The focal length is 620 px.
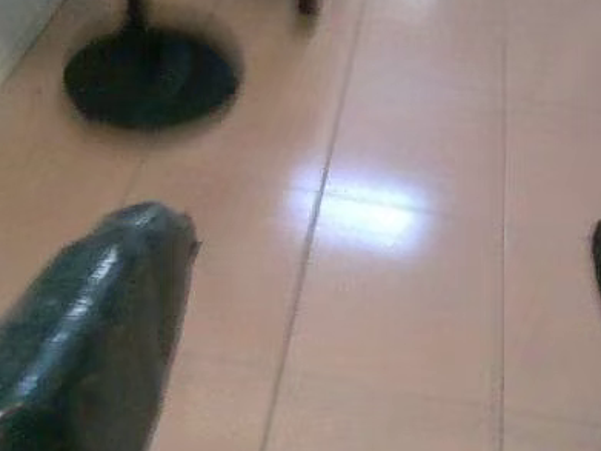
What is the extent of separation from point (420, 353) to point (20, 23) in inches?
35.05

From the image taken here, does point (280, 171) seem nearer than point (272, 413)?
No

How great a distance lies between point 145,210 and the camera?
9.4 cm

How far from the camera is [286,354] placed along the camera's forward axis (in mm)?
851

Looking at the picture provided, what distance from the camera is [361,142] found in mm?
1047

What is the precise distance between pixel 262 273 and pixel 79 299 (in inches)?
33.17

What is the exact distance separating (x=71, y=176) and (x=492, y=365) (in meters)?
0.682

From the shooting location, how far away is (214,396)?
823 millimetres

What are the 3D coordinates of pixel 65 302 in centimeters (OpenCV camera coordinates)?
(-2.5, 0.8, 7.0)

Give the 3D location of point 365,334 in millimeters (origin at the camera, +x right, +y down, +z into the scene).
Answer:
(90, 150, 863)

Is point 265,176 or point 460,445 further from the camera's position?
point 265,176

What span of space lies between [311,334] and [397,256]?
0.176 m

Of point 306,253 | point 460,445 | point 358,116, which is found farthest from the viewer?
point 358,116

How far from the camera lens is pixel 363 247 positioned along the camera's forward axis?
93.4cm

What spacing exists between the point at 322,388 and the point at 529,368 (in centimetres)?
28.4

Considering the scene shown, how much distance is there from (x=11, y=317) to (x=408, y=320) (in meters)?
0.832

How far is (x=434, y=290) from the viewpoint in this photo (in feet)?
2.934

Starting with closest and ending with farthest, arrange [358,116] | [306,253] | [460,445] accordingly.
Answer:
[460,445] < [306,253] < [358,116]

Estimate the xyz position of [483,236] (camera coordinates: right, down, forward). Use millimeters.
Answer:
(281, 16, 941)

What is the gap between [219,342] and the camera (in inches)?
33.86

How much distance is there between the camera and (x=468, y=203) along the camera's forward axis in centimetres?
97.4

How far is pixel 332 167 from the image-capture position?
1.016 m

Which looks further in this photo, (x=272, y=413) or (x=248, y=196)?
(x=248, y=196)
